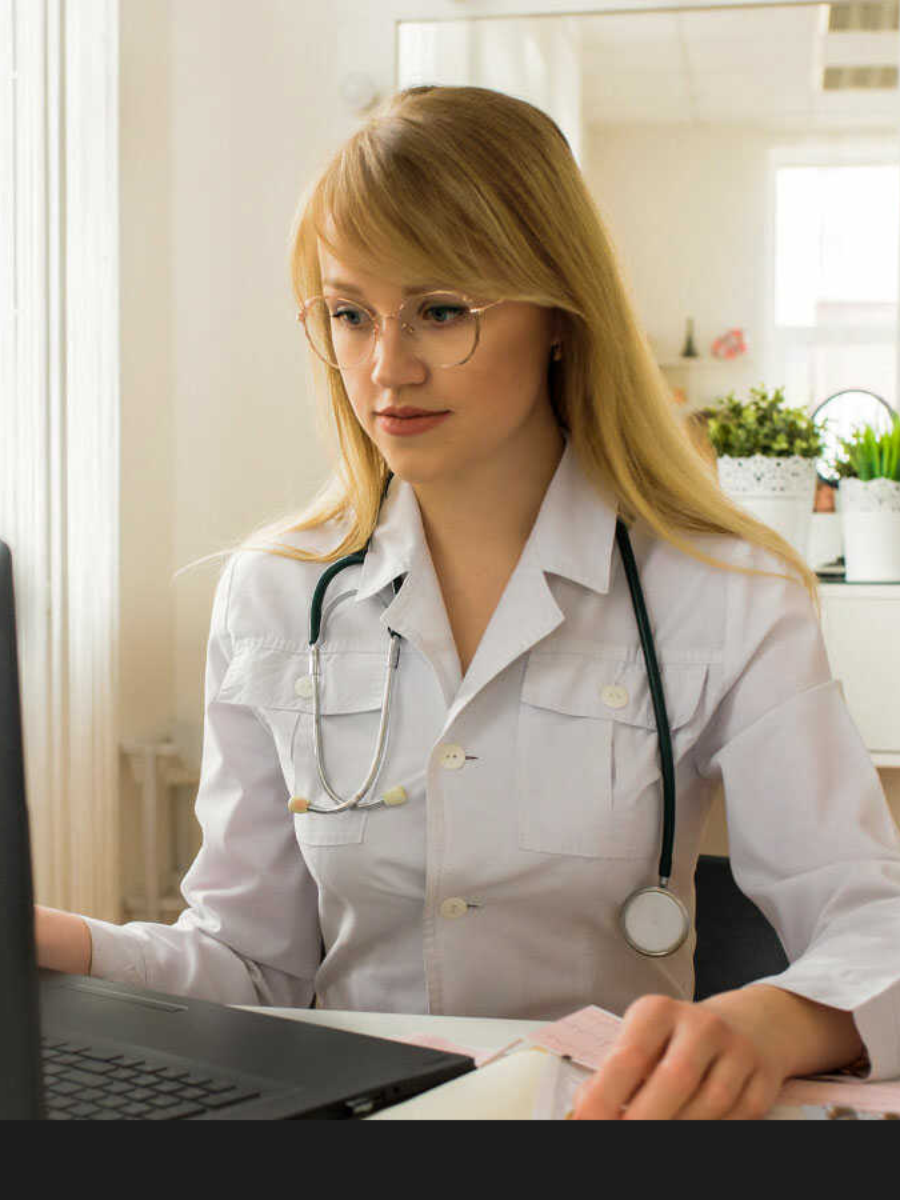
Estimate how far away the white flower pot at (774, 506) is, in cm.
273.4
